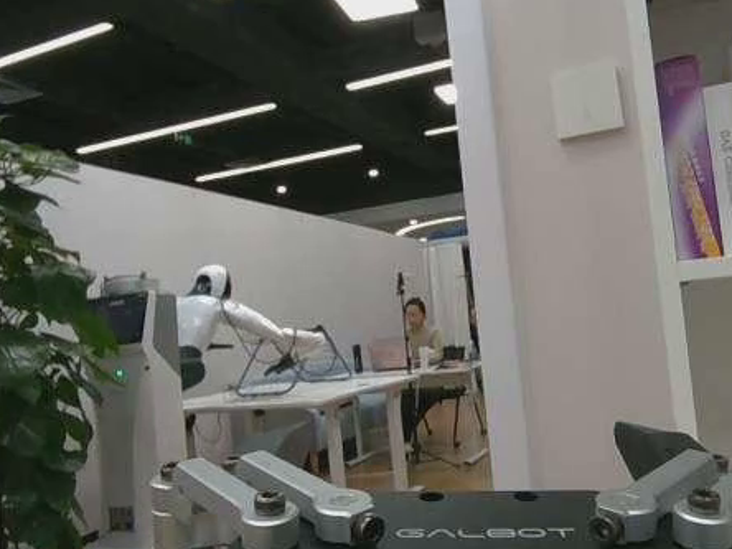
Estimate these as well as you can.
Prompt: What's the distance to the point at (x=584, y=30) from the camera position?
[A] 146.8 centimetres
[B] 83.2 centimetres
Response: B

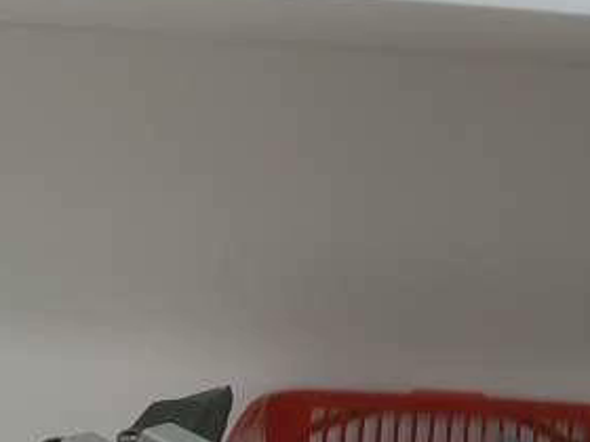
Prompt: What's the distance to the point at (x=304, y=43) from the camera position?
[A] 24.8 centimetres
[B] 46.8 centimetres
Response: B

